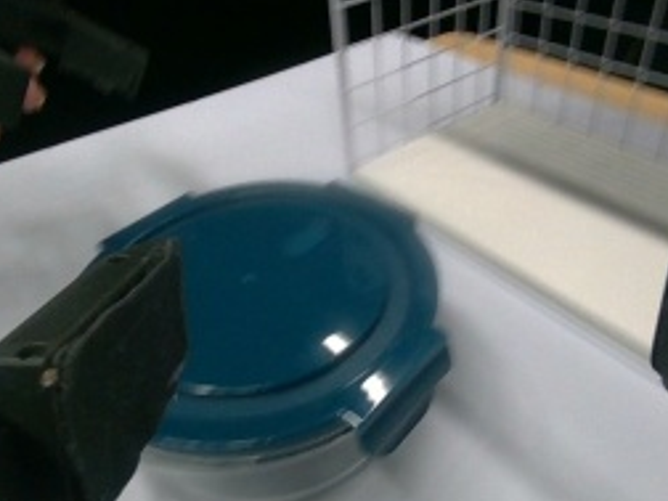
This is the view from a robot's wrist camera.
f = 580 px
[request] Measure how far the spot at pixel (592, 261) and the spot at pixel (605, 144) are from each other. Report lengths in millimeters. Leave out the unit.
[reply] 131
[request] So which is further, the spot at pixel (136, 133) or the spot at pixel (605, 144)?
[reply] spot at pixel (136, 133)
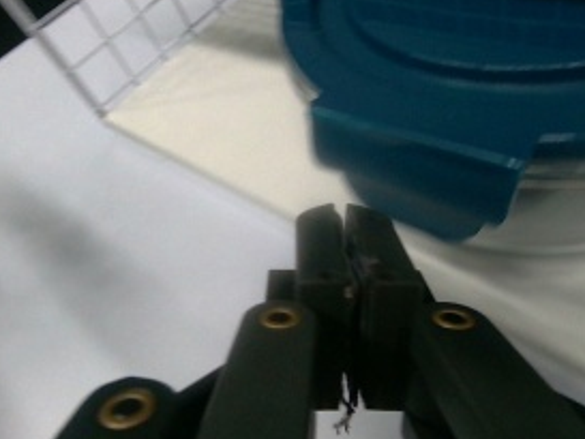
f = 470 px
[request] Measure how far the spot at pixel (423, 176) and the spot at pixel (429, 273) are from each other. Report lengths in millimeters. Leave out the unit.
[reply] 69
[request] So which is further, the spot at pixel (515, 365) or the spot at pixel (311, 264)?
[reply] spot at pixel (311, 264)
